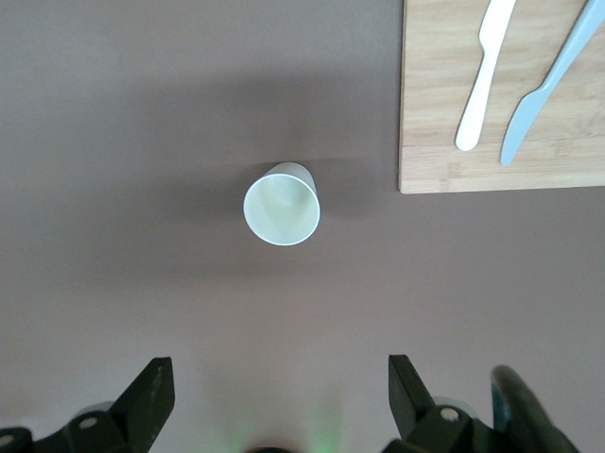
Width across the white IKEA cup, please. ~8.0 cm
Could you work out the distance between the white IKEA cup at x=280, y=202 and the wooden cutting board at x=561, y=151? ~31.4 cm
